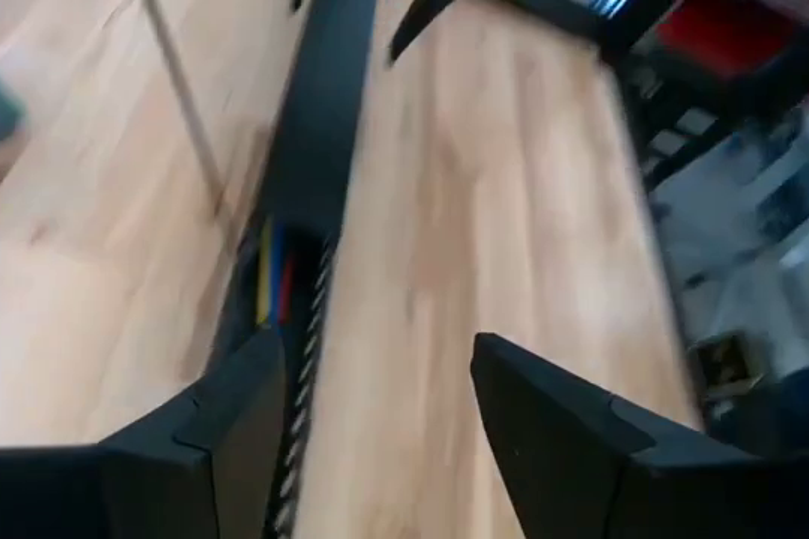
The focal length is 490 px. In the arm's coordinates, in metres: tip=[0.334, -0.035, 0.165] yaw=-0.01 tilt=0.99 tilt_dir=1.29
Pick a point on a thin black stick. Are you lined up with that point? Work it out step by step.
Thin black stick: pixel (188, 113)
Where the gripper would land, going straight down: (236, 489)
Gap right in the image ≈ -0.065 m
Gap up in the image ≈ 0.235 m
Image right, in the arm's axes = (cos(yaw), sin(yaw)) = (cos(-0.01), sin(-0.01)) = (1.000, -0.010)
Image up, in the arm's axes = (-sin(yaw), cos(yaw)) = (0.010, 1.000)
Move = gap right · image right + gap up · image up = -0.065 · (1.000, -0.010) + 0.235 · (0.010, 1.000) = (-0.063, 0.236) m
New position = tip + move = (0.334, -0.035) + (-0.063, 0.236) = (0.271, 0.201) m
Length of the move = √((-0.063)² + 0.236²) = 0.244 m
Lined up (within 0.02 m)? 0.244 ≥ 0.02, so no
